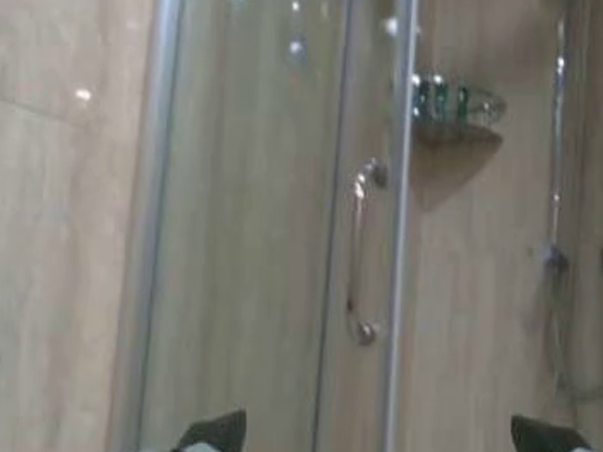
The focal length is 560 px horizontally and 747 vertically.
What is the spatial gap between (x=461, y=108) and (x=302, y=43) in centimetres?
78.8

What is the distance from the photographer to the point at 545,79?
1.325 m

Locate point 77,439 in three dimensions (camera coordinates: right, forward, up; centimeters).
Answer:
(-31.9, 83.1, -23.1)

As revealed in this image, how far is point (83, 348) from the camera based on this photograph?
0.836 m

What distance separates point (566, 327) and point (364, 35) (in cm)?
83.8

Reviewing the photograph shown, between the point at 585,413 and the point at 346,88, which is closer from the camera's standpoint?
the point at 346,88

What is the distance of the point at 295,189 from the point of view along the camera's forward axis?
706 millimetres

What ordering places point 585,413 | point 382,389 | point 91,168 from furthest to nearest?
point 585,413 > point 91,168 > point 382,389

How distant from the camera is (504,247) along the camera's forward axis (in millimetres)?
1343

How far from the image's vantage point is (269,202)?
2.409ft

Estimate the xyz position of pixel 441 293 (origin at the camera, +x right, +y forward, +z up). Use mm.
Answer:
(369, 1437, -133)

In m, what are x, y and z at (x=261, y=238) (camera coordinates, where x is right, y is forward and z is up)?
(-0.050, 0.737, -0.013)

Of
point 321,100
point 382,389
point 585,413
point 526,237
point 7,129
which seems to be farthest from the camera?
point 526,237

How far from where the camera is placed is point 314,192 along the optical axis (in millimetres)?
680

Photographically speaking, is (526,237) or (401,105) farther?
(526,237)

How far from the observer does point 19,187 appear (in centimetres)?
77.6

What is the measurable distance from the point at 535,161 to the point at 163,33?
0.893 metres

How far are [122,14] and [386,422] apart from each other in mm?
605

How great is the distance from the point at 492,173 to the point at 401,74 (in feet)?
2.752

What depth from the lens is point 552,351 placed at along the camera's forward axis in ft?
4.019

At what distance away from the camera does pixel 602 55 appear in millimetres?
1237

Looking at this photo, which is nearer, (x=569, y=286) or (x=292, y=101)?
(x=292, y=101)

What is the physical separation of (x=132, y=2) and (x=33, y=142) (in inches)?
8.85
